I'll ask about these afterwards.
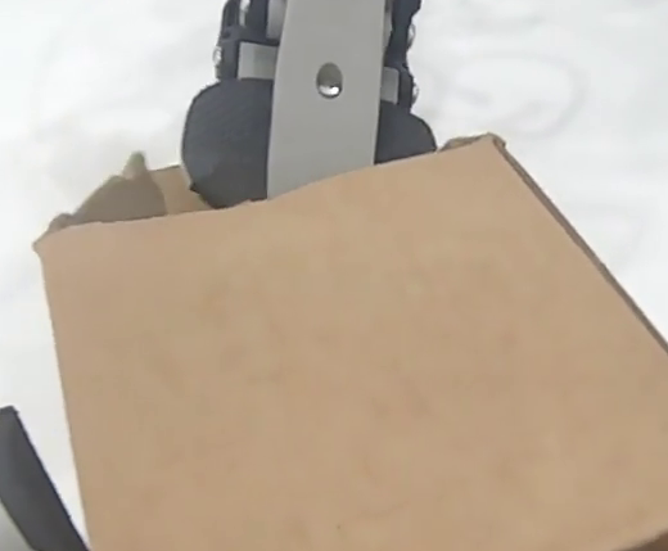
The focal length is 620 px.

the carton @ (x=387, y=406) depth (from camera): 84 millimetres
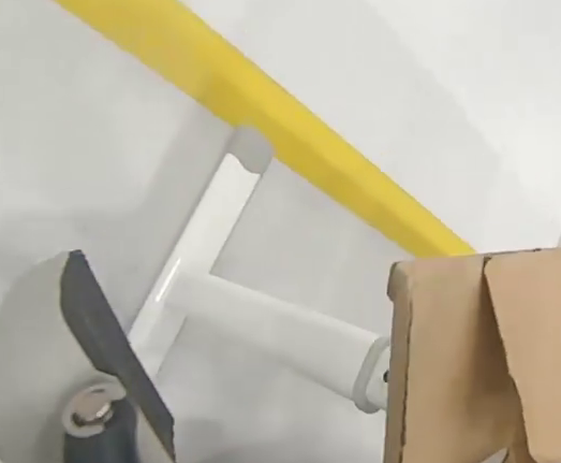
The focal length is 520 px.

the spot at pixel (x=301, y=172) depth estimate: 855 millimetres
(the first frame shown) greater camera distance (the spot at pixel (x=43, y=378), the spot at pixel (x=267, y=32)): The spot at pixel (x=43, y=378)
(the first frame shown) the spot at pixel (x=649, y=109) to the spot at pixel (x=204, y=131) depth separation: 137 millimetres
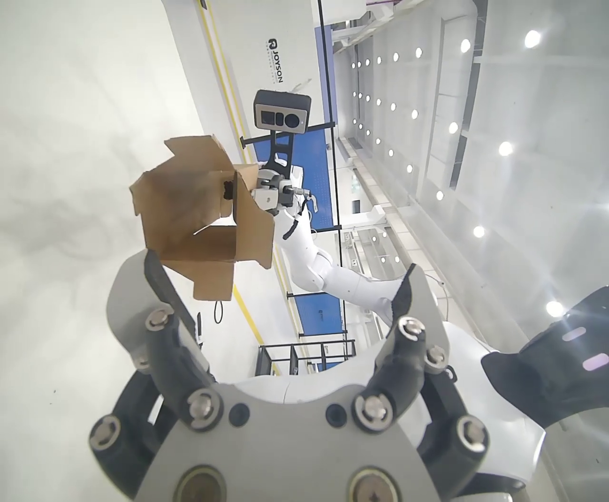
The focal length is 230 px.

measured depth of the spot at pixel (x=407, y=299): 97 millimetres
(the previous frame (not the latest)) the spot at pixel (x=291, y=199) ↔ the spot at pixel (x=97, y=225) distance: 292 millimetres
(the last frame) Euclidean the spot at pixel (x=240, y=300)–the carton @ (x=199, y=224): 2136 millimetres
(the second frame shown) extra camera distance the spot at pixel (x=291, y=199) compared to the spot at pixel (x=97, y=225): 154 millimetres
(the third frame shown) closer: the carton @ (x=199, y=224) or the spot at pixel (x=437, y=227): The carton @ (x=199, y=224)
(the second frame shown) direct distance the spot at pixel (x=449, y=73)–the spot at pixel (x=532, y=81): 317 millimetres
